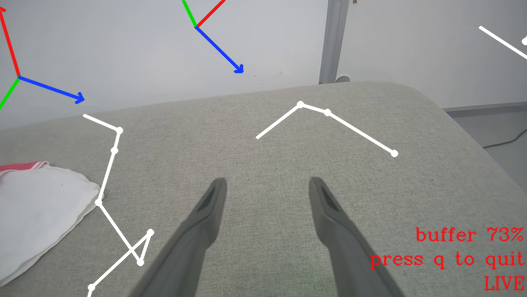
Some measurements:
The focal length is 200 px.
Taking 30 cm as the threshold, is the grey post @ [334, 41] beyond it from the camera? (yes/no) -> yes
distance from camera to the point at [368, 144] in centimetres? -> 25.3
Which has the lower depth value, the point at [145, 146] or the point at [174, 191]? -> point at [174, 191]
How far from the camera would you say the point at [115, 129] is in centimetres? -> 31.1
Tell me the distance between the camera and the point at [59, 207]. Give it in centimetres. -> 20.3
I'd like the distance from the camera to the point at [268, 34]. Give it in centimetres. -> 44.8
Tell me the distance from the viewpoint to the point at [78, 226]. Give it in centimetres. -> 20.3
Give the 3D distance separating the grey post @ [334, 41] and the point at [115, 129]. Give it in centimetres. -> 51.4
